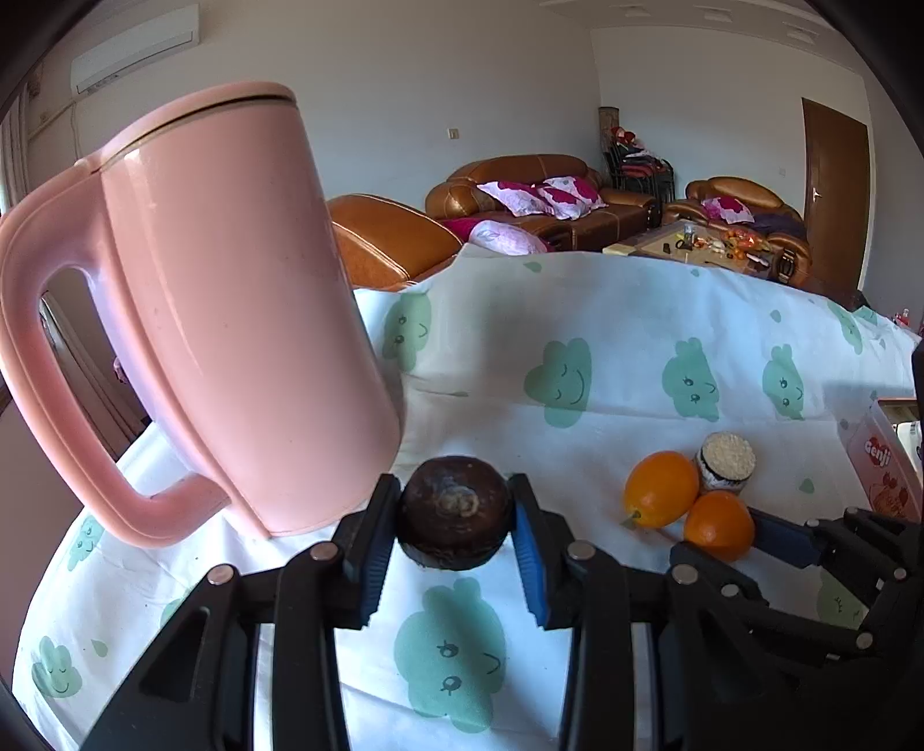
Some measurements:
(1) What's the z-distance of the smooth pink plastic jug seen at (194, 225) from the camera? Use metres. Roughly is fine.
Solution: About 0.09 m.
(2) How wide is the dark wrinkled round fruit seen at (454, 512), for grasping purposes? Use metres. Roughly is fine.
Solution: About 0.03 m.
